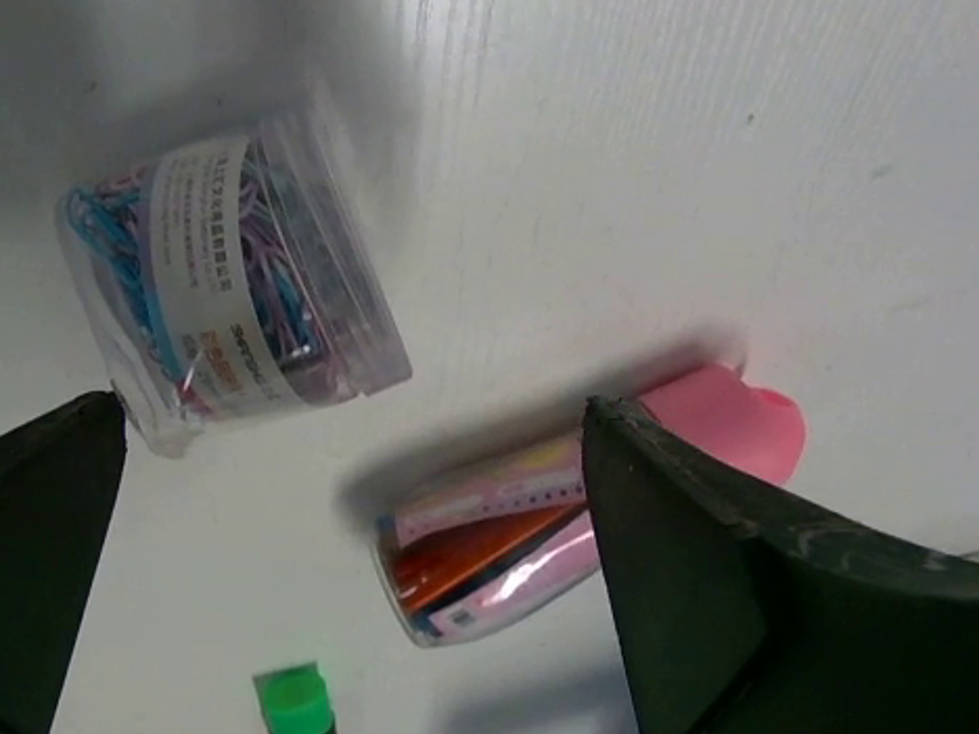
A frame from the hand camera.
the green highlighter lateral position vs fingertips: Left by 28 millimetres
